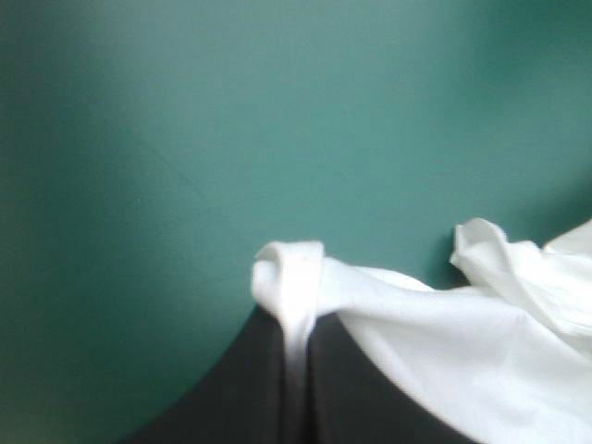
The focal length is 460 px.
The range from the camera to the spot at pixel (115, 52) is 0.386 m.
The spot at pixel (89, 180) lies at a distance from the spot at pixel (177, 411) of about 0.311 m.
Straight-line distance, the spot at pixel (115, 52) to the spot at pixel (67, 363): 0.246 m.
